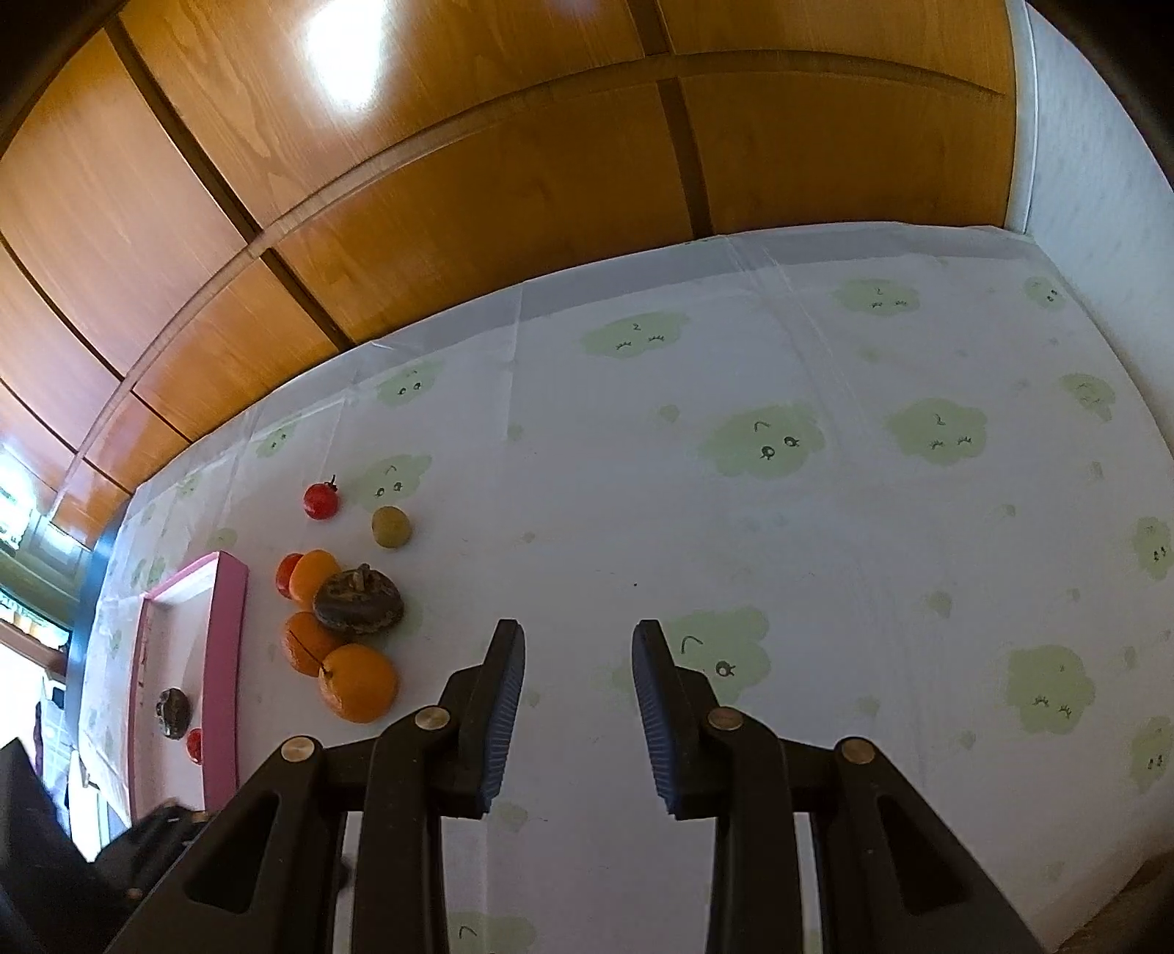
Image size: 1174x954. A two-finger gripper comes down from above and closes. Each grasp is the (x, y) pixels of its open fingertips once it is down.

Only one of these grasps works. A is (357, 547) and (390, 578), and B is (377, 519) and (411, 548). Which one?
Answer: B

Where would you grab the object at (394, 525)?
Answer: [[373, 561], [417, 501]]

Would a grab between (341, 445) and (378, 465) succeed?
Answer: No

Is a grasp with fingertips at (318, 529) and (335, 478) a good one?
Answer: Yes

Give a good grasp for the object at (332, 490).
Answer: [[307, 532], [345, 476]]

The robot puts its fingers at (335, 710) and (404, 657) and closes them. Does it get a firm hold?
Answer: Yes

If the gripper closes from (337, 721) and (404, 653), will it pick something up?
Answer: Yes

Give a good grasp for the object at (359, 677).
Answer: [[327, 718], [414, 645]]

